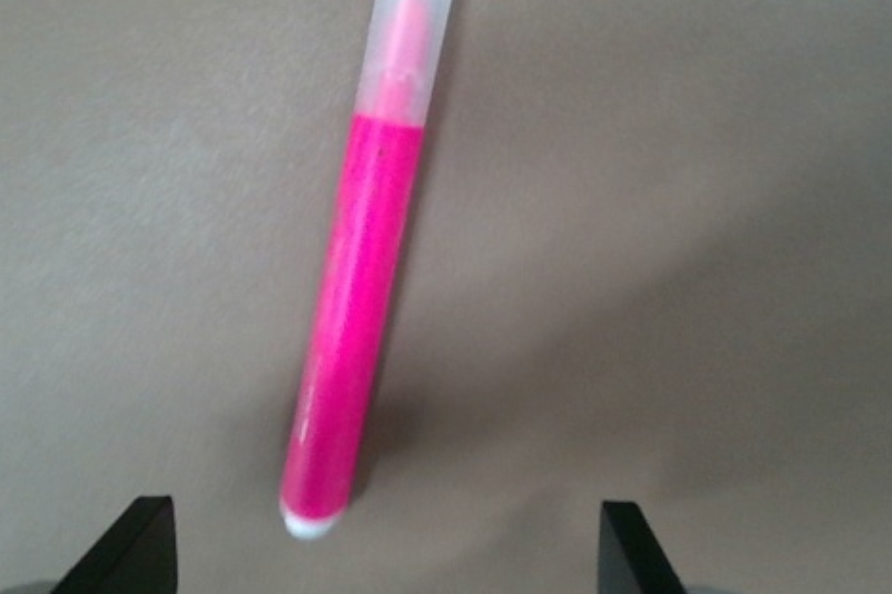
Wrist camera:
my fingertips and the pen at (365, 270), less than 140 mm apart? yep
